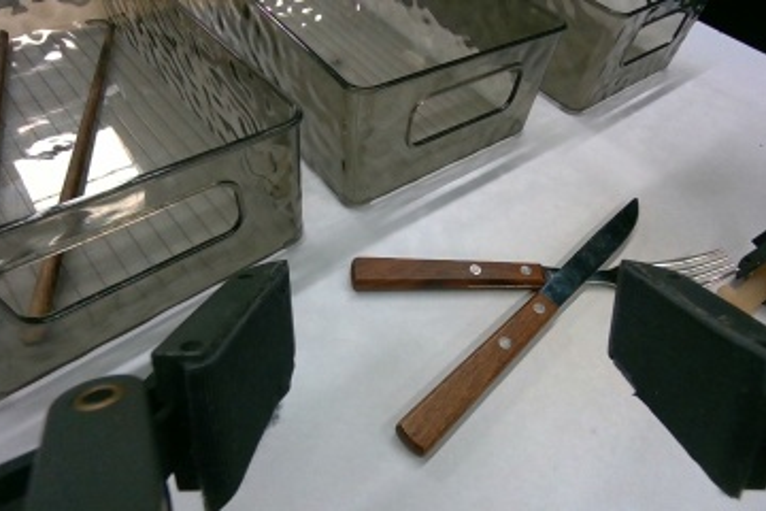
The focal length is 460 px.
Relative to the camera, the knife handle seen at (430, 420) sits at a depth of 186mm.
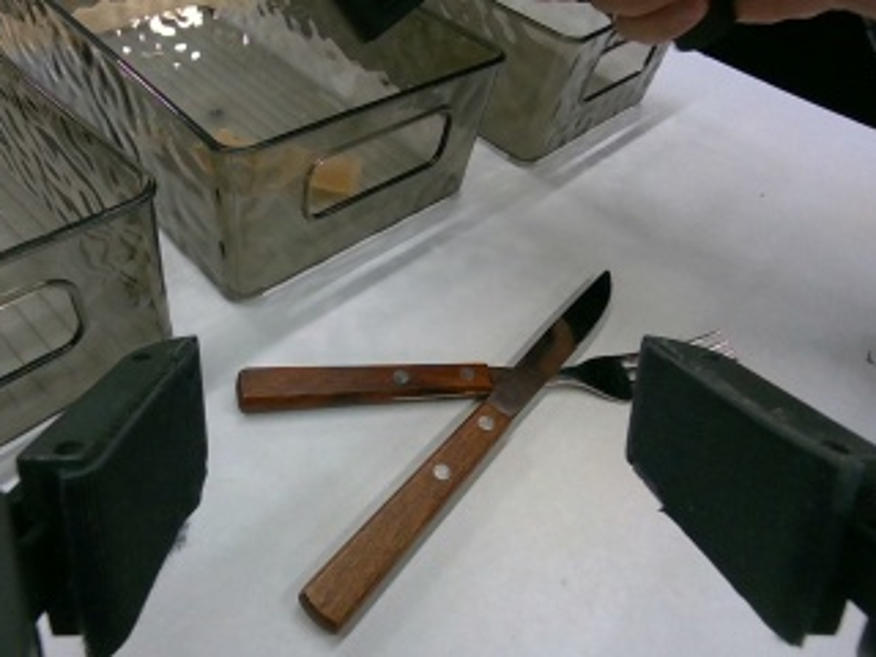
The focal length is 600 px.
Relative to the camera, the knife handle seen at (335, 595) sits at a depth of 176mm.
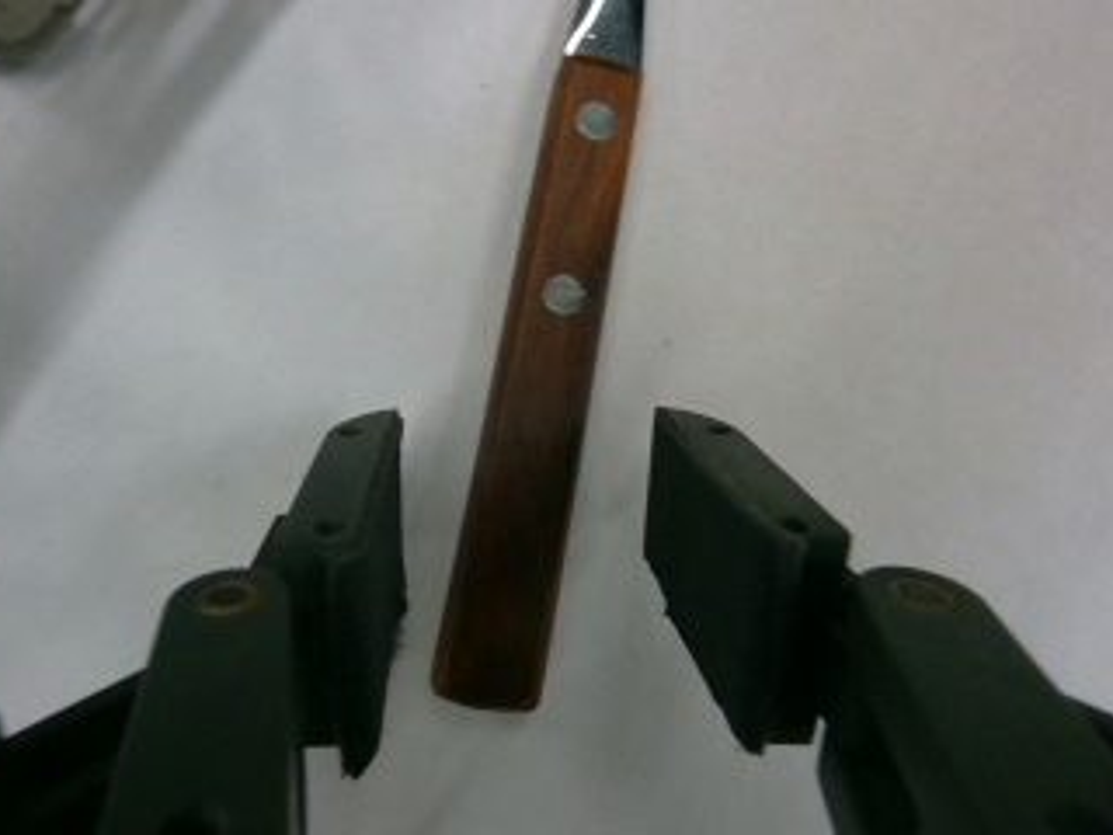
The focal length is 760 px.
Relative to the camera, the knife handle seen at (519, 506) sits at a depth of 115mm.
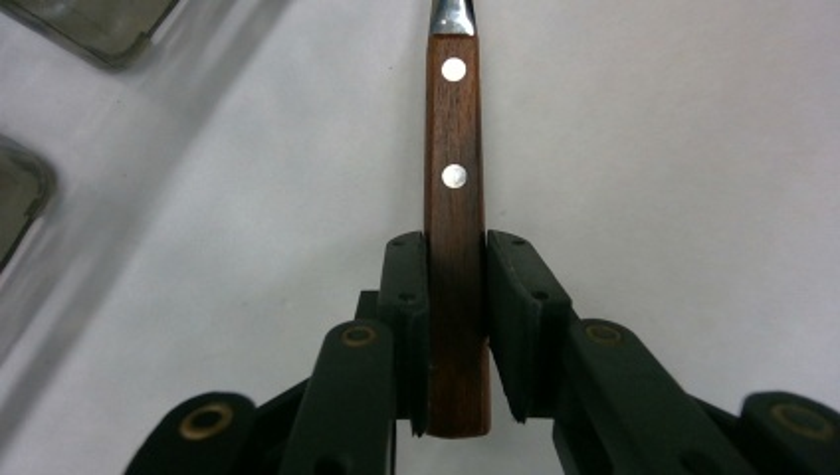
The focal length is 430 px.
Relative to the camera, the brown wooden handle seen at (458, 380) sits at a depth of 86mm.
